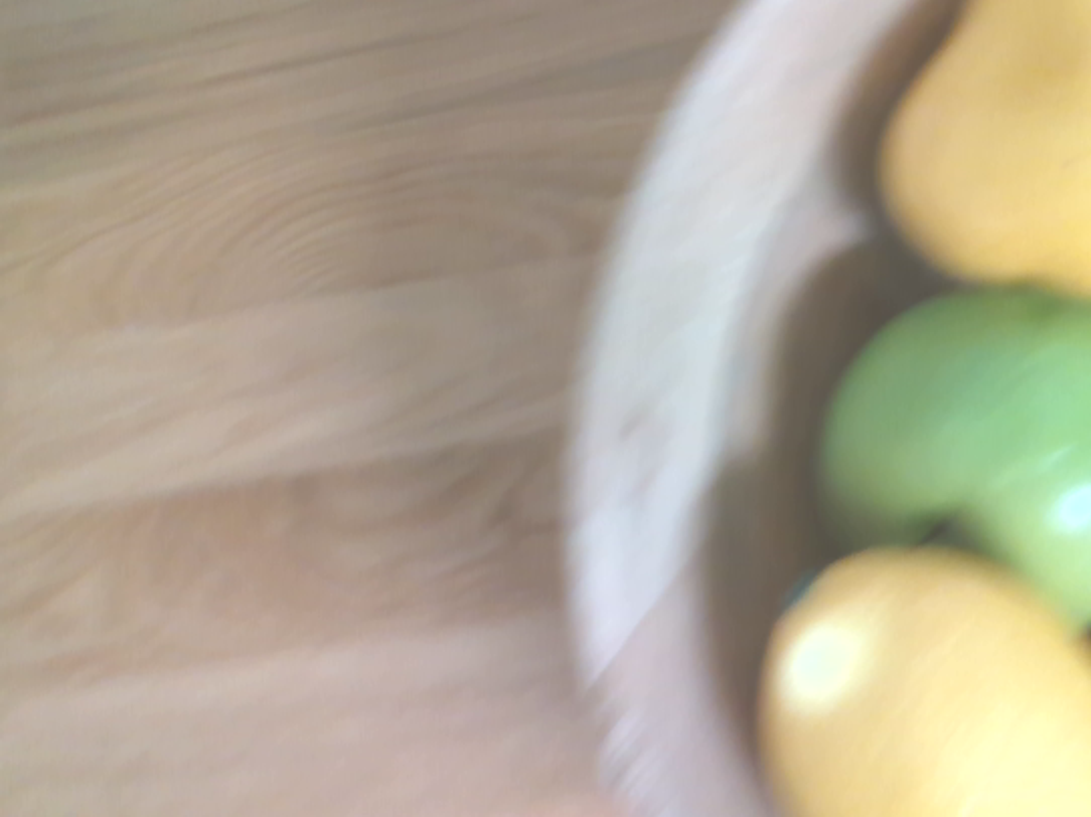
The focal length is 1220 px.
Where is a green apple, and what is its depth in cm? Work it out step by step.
Pixel: (1021, 423)
Opposite edges: (981, 549), (1062, 299)
Apparent size = sqrt((1062 - 981)^2 + (549 - 299)^2) = 263 px
Actual size ≈ 5.4 cm
Distance = focal length * actual size / apparent size = 1220 * 5.4 / 263 = 25.0 cm
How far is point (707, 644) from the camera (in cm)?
27.3
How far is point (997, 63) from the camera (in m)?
0.255
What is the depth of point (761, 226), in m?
0.276
